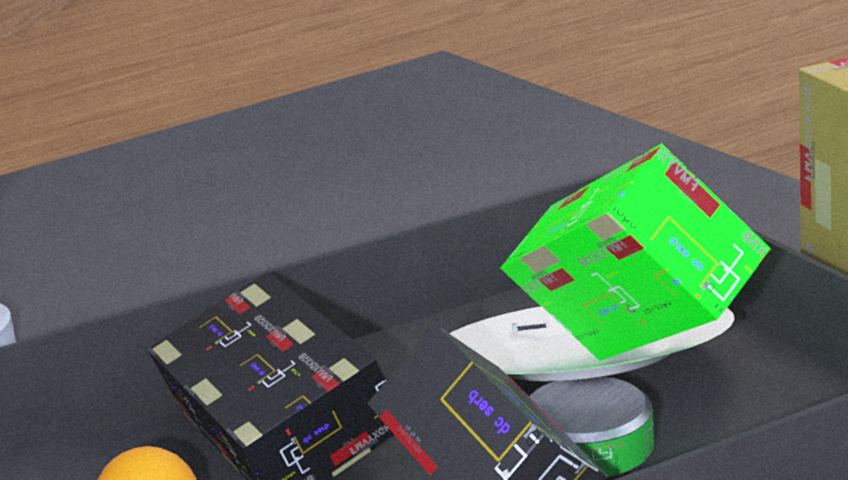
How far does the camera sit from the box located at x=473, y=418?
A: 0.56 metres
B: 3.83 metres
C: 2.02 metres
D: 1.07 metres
D
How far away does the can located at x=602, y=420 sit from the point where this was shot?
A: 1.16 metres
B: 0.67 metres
A
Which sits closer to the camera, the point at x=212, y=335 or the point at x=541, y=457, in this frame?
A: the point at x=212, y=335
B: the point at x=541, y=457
B
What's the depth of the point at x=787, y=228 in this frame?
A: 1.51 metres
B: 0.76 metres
A
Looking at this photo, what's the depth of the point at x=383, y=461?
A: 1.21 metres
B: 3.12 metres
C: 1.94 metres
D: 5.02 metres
A
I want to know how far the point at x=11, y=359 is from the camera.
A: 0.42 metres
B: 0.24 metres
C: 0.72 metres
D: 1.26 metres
D
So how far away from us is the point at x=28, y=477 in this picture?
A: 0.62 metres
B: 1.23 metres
B
